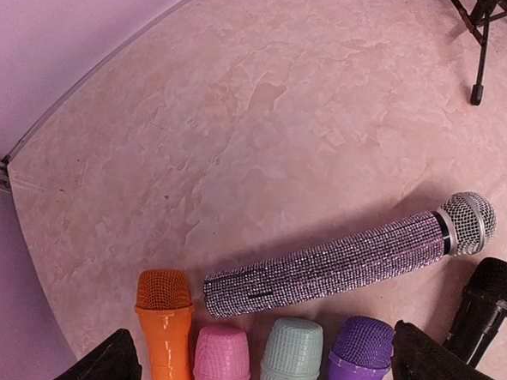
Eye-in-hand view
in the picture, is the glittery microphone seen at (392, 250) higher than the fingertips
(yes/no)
Yes.
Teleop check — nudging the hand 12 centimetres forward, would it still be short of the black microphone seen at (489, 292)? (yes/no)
no
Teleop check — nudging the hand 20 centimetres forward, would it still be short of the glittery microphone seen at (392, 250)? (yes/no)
no
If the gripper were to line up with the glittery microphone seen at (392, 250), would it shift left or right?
Right, I think.
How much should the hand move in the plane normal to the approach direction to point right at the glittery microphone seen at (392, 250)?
It's 91 millimetres to the right and 33 millimetres down.
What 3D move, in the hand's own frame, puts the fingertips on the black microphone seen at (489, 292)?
Measured from the fingertips in the gripper's own frame, the black microphone seen at (489, 292) lies 169 millimetres to the right, 53 millimetres down and 61 millimetres forward.
